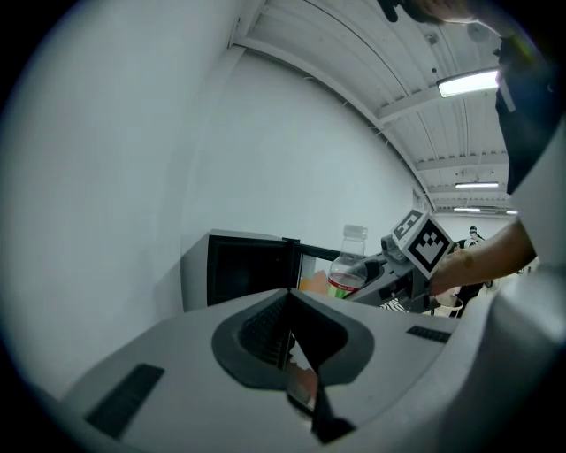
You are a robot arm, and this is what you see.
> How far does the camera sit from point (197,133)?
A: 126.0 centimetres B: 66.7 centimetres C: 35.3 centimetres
B
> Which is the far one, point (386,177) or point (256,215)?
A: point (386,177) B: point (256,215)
A
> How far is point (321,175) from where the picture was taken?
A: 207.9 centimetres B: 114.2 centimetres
B
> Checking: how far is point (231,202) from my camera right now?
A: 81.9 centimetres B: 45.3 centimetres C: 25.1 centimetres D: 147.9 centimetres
A
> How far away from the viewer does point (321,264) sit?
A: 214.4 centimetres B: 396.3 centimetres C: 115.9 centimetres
C
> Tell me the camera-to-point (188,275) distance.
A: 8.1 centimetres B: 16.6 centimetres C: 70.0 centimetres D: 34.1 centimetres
C
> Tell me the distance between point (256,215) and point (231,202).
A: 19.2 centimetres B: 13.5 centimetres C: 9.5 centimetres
A
